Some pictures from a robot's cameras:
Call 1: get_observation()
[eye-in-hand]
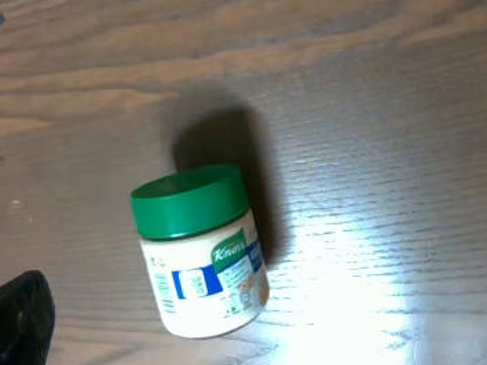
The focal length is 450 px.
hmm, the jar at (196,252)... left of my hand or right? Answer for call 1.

left

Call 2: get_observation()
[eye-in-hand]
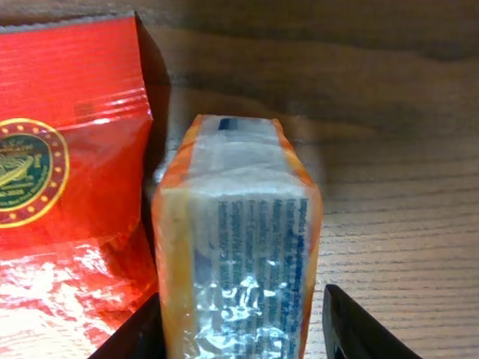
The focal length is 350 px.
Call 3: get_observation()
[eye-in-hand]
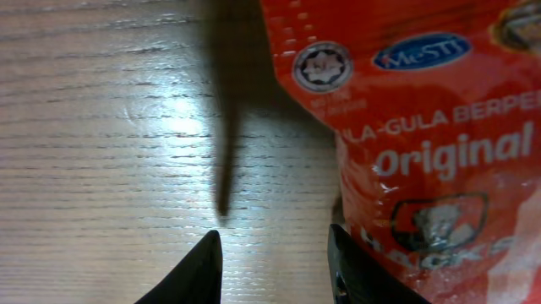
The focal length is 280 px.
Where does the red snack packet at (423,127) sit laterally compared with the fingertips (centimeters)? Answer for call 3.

3.5 to the right

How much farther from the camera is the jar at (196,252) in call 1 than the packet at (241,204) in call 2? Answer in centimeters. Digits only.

17.2

